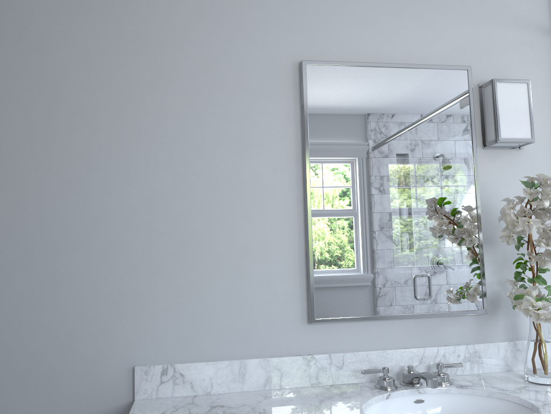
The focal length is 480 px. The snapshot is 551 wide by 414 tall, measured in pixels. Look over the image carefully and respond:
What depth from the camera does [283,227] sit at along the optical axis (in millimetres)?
1761

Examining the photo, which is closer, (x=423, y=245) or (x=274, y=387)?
(x=274, y=387)

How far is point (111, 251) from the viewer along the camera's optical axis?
166cm

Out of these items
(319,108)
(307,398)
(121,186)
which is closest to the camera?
(307,398)

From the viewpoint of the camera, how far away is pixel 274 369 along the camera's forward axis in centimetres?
169

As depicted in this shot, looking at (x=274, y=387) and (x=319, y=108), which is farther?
(x=319, y=108)

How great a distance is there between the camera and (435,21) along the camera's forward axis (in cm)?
194

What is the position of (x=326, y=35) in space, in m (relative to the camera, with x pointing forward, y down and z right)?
(1.86, -0.67, 0.20)

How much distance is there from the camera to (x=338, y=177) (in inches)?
70.3

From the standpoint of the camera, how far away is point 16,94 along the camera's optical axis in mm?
1656

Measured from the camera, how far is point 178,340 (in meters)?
1.67

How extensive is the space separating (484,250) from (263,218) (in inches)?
34.8

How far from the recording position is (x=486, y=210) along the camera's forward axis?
74.6 inches

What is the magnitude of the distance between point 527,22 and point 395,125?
2.52ft

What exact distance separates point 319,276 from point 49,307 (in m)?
0.94

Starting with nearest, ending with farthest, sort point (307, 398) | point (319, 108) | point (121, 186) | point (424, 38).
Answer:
point (307, 398) → point (121, 186) → point (319, 108) → point (424, 38)

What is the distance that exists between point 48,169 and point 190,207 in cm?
50

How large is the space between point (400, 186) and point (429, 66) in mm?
495

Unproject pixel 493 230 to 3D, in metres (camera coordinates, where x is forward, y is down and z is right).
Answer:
(1.89, 0.09, 0.86)

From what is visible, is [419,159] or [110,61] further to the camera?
[419,159]

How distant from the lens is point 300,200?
1.78 meters

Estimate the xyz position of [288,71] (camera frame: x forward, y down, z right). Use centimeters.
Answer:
(182, -52, 5)

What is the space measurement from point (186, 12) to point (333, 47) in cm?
57
